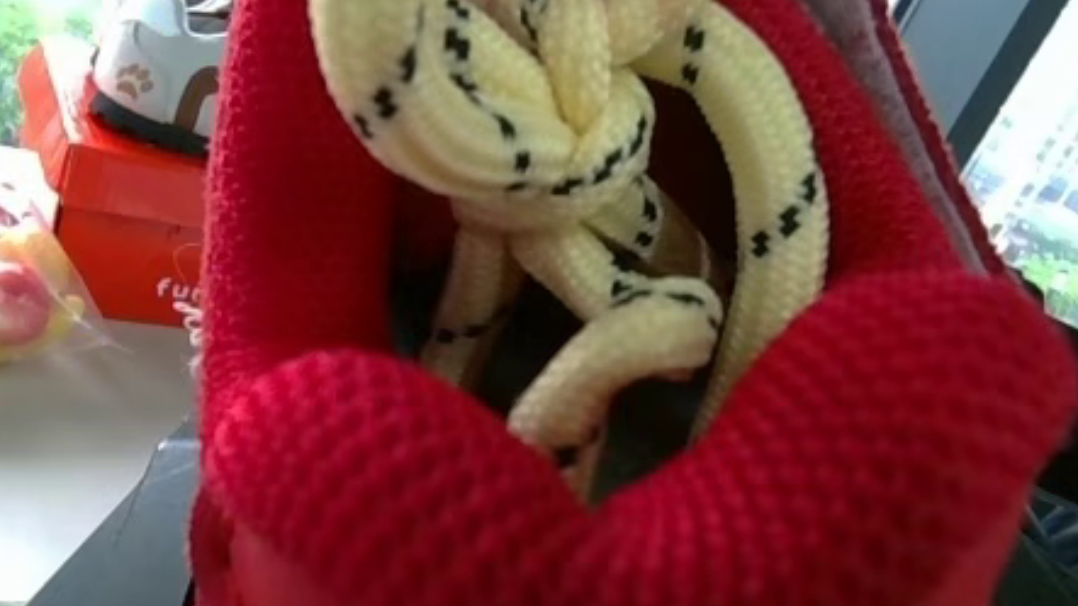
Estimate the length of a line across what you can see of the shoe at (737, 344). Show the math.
True size ≈ 5.4 cm
Endpoints: (195, 338), (1069, 349)
Size in the image = √((1069 - 195)² + (349 - 338)²) = 874 px
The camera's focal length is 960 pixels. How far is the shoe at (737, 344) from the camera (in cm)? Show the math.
Depth = focal length · true size / size in the image = 960 · 5.4 / 874 = 5.9 cm
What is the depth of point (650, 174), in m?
0.07
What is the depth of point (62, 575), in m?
0.07
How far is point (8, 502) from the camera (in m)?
0.34
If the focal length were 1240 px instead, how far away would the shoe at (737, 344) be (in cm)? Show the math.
Depth = focal length · true size / size in the image = 1240 · 5.4 / 874 = 7.7 cm
